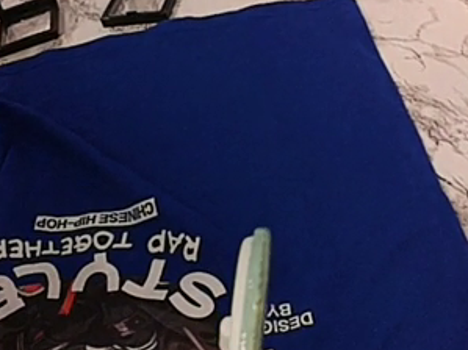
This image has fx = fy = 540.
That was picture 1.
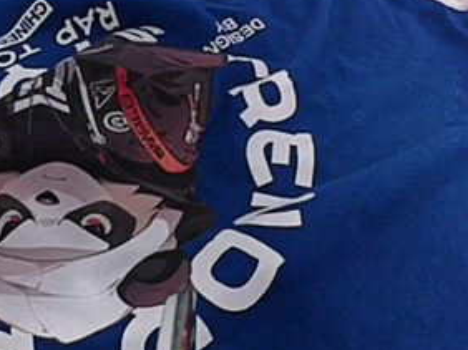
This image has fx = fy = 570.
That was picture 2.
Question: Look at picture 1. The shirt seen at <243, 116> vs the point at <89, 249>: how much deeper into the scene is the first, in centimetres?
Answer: The gap is 6.0 cm.

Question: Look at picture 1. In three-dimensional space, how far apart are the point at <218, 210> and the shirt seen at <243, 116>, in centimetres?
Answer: 8.5 cm

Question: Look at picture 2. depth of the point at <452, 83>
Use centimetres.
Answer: Roughly 26.0 cm from the viewpoint.

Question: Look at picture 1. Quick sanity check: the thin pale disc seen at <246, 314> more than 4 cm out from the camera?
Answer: Yes

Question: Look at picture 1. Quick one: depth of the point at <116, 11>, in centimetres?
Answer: Looks like 52.1 cm.

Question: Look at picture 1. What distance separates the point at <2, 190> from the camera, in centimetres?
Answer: Roughly 36.7 cm.

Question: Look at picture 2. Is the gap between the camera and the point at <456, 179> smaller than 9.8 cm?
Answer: No

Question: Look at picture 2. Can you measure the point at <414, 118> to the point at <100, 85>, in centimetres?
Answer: ~14.3 cm

